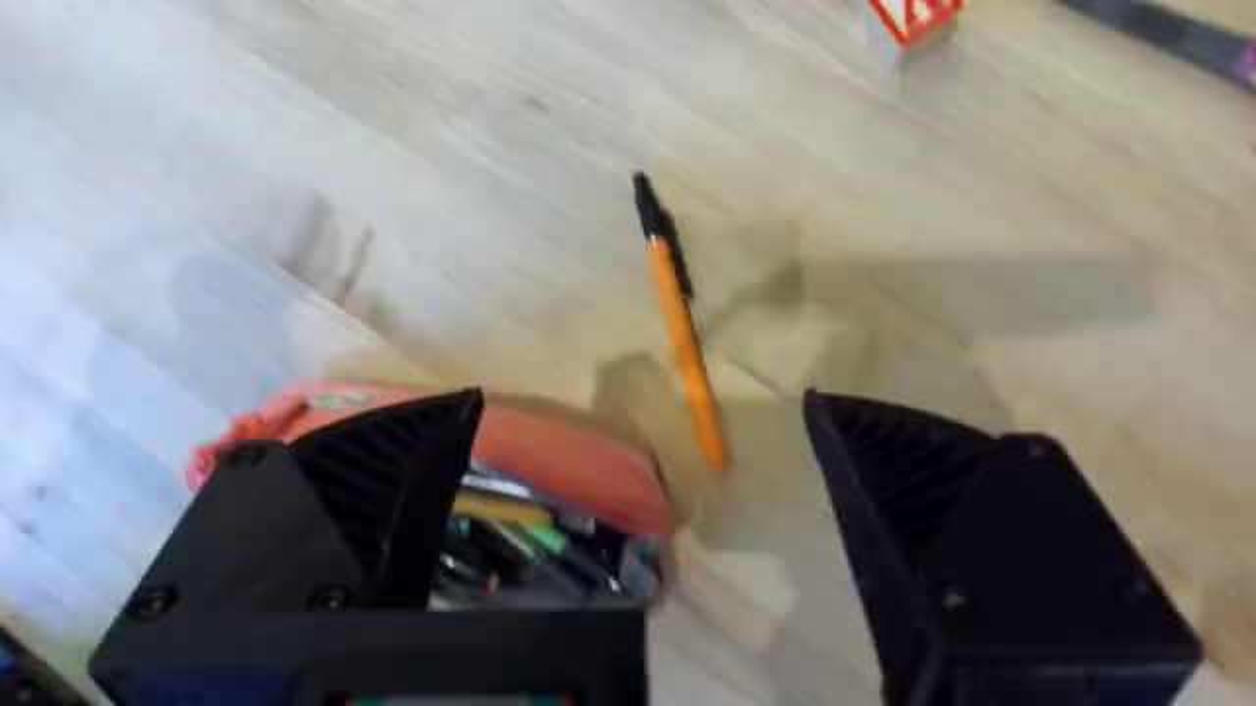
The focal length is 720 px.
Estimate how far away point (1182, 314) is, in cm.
30.7
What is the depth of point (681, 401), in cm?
35.3
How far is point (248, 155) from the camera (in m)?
0.401
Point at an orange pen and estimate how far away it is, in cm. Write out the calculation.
Location: (676, 322)
Edges: (648, 181), (715, 469)
Size in pixels = √((715 - 648)² + (469 - 181)²) = 296 px
Actual size ≈ 14.3 cm
Depth = focal length × actual size / size in pixels = 720 × 14.3 / 296 = 34.8 cm
